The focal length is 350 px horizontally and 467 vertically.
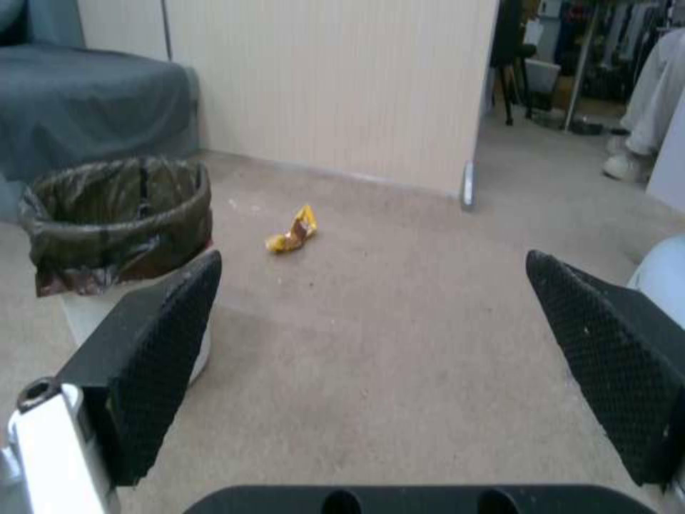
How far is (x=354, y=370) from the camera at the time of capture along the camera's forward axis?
649 mm

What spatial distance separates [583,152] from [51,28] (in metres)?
2.959

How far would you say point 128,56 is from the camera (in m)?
1.497

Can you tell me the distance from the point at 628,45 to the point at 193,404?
21.139 ft

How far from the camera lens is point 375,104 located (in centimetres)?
141.3

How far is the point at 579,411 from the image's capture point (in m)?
0.601

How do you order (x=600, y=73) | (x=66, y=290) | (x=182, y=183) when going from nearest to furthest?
(x=66, y=290)
(x=182, y=183)
(x=600, y=73)

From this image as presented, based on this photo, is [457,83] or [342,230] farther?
[457,83]

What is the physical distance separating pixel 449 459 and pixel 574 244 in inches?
36.56

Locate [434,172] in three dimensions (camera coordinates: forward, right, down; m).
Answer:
(1.452, 0.380, -0.272)

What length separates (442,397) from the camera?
2.001 feet

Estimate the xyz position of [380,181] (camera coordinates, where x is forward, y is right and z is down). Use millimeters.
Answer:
(1489, 160, -248)

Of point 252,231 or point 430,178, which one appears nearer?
point 252,231

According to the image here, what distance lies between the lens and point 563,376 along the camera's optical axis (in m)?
0.668

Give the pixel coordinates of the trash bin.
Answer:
(117, 221)

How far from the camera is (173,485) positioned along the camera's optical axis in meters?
0.461

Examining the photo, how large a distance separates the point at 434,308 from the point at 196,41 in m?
1.358

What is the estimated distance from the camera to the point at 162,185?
2.068 ft
